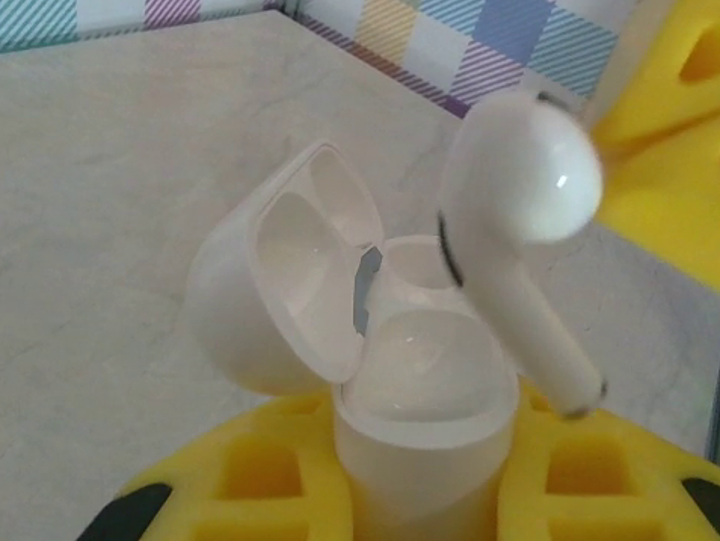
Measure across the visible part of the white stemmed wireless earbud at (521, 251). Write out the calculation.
Real span ~ 2.8 cm
Opposite edges: (519, 89), (523, 372)
Span in the image = sqrt((523 - 519)**2 + (372 - 89)**2) = 283 px
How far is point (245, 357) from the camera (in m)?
0.058
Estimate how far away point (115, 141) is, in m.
0.515
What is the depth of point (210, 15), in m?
0.813
